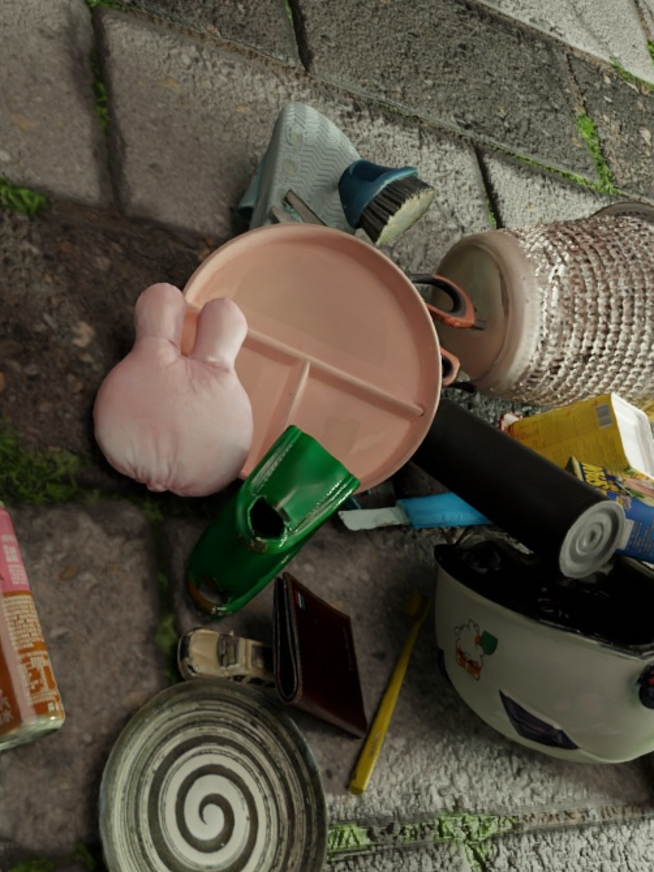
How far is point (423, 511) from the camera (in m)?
1.038
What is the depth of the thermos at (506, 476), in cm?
97.9
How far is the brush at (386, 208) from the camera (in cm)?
103.8
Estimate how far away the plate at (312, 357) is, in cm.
97.0
